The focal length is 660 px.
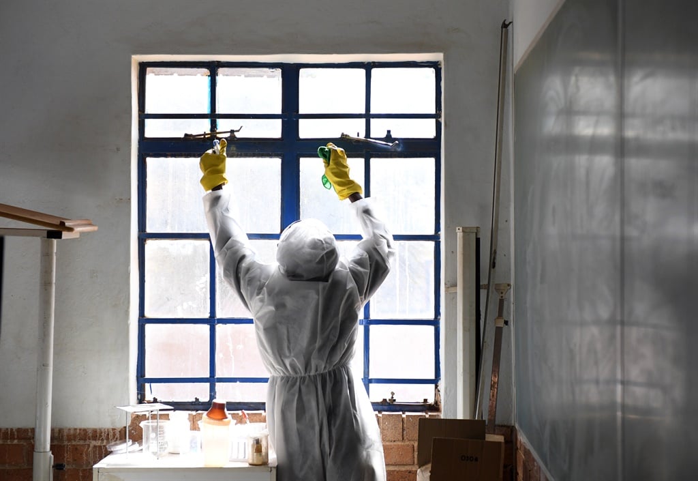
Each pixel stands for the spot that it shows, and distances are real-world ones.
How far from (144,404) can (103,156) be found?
1064mm

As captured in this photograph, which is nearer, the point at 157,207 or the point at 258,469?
the point at 258,469

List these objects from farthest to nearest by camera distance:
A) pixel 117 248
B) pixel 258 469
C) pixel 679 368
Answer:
pixel 117 248 > pixel 258 469 > pixel 679 368

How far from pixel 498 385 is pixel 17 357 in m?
2.00

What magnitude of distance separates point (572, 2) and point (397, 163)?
122 centimetres

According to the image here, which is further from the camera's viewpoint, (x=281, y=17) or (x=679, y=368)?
(x=281, y=17)

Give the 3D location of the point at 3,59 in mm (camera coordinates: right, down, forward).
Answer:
(-1457, -762, 2801)

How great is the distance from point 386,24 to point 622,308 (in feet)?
5.87

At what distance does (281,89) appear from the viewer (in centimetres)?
295

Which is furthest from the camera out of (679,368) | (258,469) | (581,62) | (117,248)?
(117,248)

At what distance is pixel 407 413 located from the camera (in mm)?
2838

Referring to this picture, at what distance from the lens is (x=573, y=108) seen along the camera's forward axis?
178 centimetres

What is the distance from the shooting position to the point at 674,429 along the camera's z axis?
3.76 ft

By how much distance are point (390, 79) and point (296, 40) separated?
44 centimetres

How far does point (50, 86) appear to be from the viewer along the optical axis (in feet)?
9.22

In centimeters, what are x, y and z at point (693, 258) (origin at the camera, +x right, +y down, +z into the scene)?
(56, 3, 107)

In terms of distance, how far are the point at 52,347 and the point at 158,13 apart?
4.73ft

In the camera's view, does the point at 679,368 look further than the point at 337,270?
No

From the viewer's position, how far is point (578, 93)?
173 centimetres

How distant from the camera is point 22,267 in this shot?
2.80 metres

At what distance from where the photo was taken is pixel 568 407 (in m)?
1.84

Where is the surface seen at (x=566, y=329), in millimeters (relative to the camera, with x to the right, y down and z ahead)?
(613, 250, 1869)

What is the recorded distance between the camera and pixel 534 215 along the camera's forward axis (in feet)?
7.48
